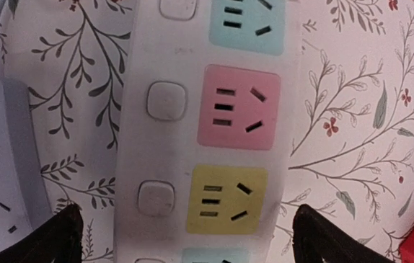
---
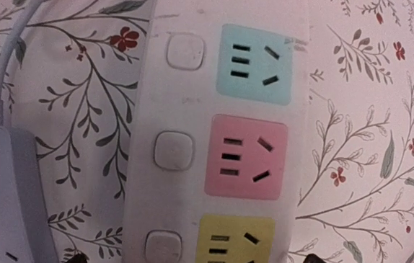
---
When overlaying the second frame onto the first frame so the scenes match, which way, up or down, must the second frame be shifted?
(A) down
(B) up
B
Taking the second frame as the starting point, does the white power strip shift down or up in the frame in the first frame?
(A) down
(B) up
B
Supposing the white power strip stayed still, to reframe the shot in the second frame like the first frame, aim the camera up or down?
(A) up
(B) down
B
